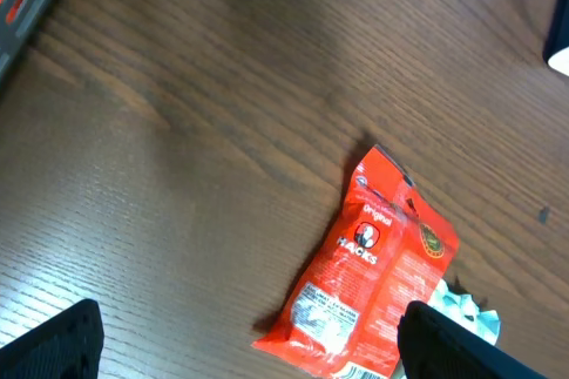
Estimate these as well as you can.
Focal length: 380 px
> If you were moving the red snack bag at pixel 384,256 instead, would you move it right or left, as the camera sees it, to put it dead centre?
Left.
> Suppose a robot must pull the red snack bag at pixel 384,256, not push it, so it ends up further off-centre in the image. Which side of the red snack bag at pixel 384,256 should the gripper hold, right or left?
Right.
